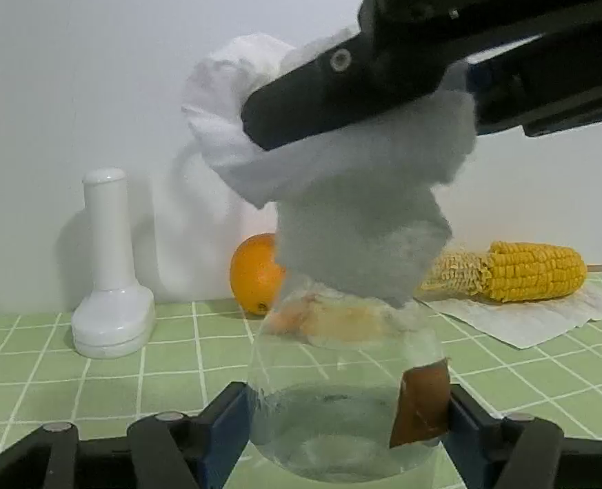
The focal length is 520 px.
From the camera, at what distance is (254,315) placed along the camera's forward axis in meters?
0.399

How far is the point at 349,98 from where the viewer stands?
0.347ft

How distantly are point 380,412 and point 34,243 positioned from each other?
1.199ft

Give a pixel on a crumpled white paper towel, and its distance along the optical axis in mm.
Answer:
(347,179), 120 mm

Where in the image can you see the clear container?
[340,393]

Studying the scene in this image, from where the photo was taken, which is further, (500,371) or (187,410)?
(500,371)

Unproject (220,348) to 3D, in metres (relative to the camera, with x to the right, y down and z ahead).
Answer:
(-0.055, 0.070, 0.344)

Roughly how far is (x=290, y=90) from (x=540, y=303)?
1.225 ft

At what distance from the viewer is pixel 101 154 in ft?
1.263

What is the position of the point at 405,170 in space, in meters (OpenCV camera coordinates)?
(0.023, -0.017, 0.114)

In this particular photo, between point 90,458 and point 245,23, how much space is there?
365mm

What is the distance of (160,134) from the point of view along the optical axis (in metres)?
0.391

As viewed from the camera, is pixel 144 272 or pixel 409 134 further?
pixel 144 272

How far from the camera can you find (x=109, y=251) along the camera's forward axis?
1.167 ft

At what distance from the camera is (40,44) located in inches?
13.88

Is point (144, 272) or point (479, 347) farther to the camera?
point (144, 272)

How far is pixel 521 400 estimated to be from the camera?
0.269 meters

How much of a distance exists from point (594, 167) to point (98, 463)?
53.1 cm

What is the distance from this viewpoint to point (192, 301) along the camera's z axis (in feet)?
1.405
